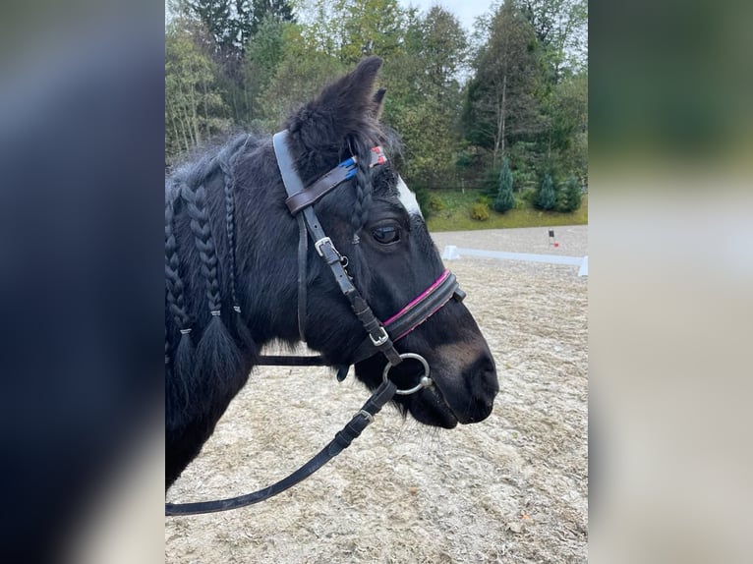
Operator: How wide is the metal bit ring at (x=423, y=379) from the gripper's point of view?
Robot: Approximately 7.0 centimeters.
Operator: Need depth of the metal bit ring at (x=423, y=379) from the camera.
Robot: The depth is 71.0 centimeters.
